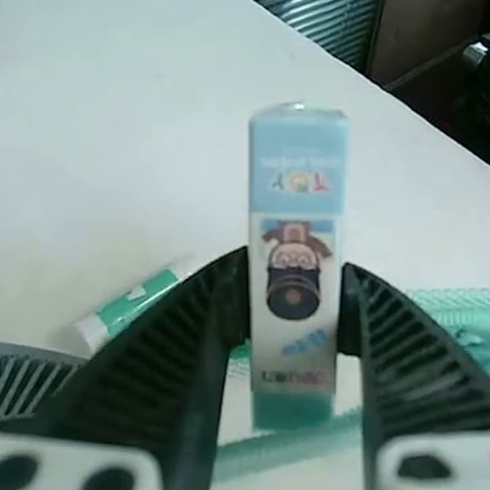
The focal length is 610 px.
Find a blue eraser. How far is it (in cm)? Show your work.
Position in the image: (298, 179)
Endpoints: (252, 266), (340, 267)
Size in pixels = √((340 − 252)² + (267 − 266)²) = 88 px
Physical size ≈ 1.8 cm
Distance from the camera = focal length × physical size ÷ size in pixels = 610 × 1.8 ÷ 88 = 12.5 cm
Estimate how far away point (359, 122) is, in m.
0.504
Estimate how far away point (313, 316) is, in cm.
12.5
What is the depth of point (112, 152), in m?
0.435
